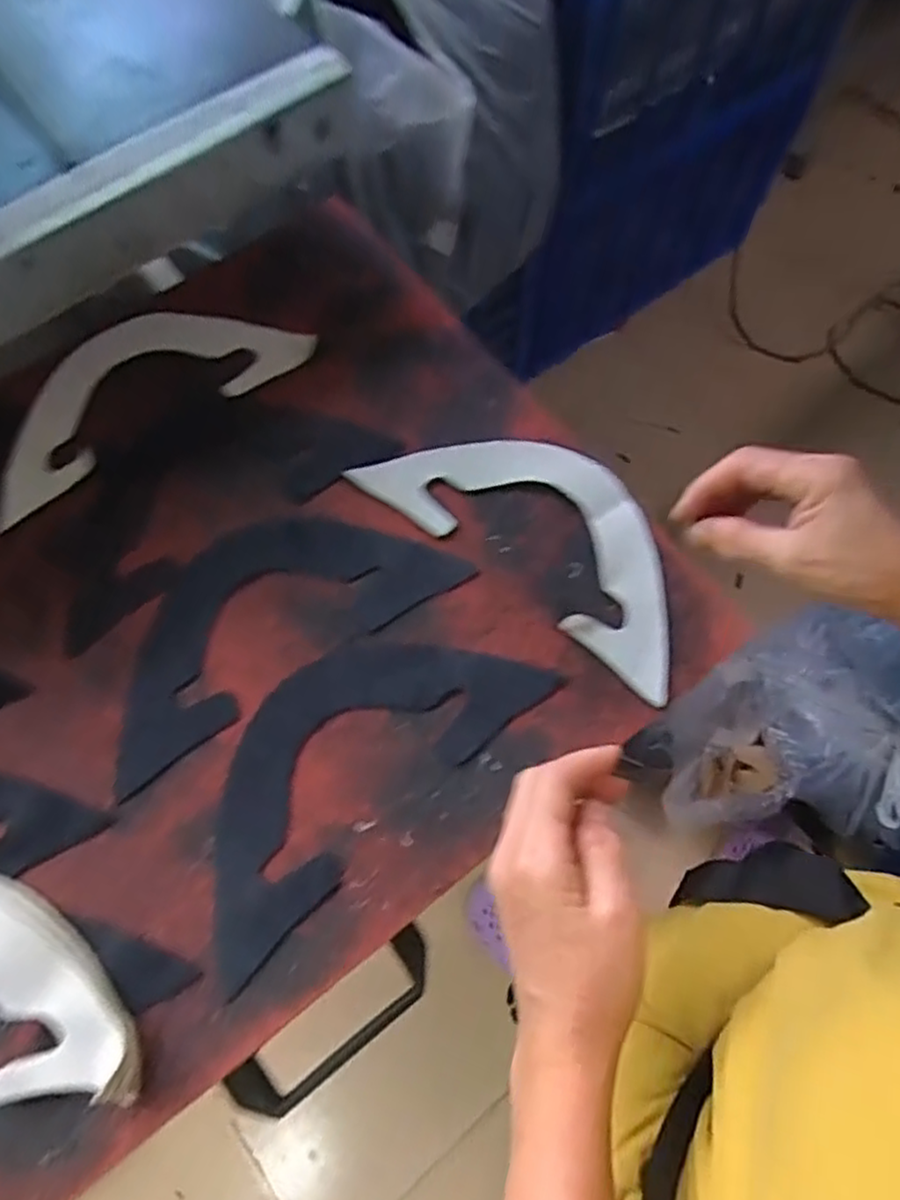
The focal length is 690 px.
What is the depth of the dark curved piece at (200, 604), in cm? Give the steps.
Edge pixels: (115, 793), (471, 564)
Real size ≈ 29.1 cm
Apparent size = sqrt((471 - 115)^2 + (793 - 564)^2) = 423 px
Depth = focal length * real size / apparent size = 690 * 29.1 / 423 = 47.5 cm
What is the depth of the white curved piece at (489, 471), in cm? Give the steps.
Edge pixels: (351, 469), (666, 703)
Real size ≈ 28.0 cm
Apparent size = sqrt((666 - 351)^2 + (703 - 469)^2) = 392 px
Depth = focal length * real size / apparent size = 690 * 28.0 / 392 = 49.3 cm
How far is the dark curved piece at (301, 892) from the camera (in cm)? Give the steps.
Edge pixels: (225, 998), (561, 676)
Real size ≈ 29.8 cm
Apparent size = sqrt((561 - 225)^2 + (998 - 676)^2) = 465 px
Depth = focal length * real size / apparent size = 690 * 29.8 / 465 = 44.2 cm
